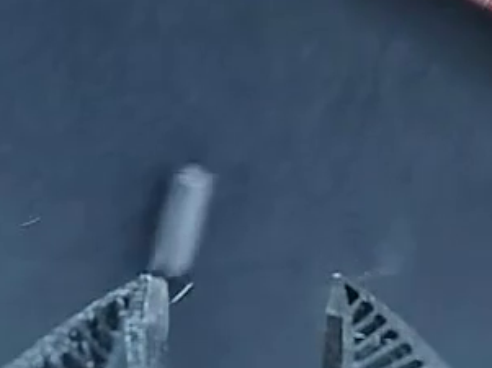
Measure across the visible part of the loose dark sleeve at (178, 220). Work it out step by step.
Physical size: about 1.8 cm
Edge pixels: (159, 216), (205, 227)
Size in pixels = sqrt((205 - 159)^2 + (227 - 216)^2) = 47 px
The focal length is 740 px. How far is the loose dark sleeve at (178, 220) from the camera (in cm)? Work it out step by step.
Distance = focal length * physical size / size in pixels = 740 * 1.8 / 47 = 28.3 cm
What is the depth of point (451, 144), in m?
0.263
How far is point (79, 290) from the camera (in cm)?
28.5
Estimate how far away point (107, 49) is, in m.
0.271
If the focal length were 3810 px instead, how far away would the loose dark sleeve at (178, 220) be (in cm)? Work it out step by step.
Distance = focal length * physical size / size in pixels = 3810 * 1.8 / 47 = 145.9 cm
